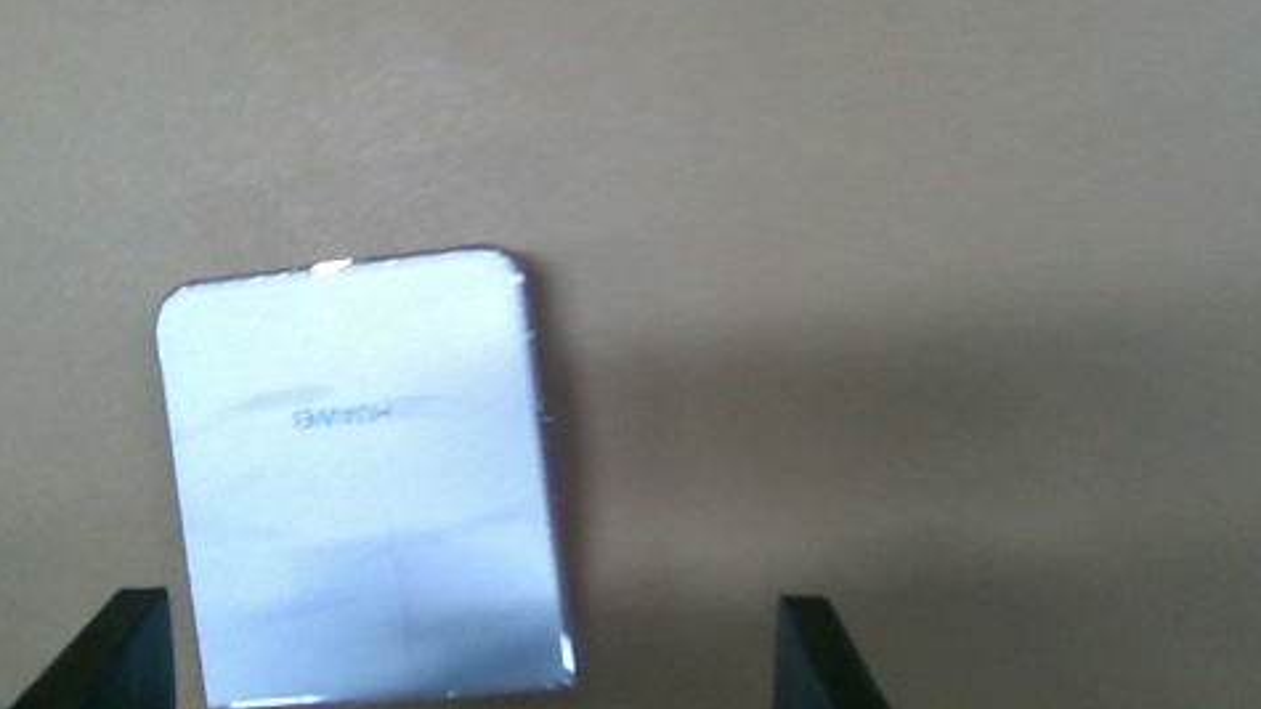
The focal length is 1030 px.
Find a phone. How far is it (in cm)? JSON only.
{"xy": [354, 402], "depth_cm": 19.9}
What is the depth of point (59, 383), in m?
0.222
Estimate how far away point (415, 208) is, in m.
0.216
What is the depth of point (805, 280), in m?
0.208
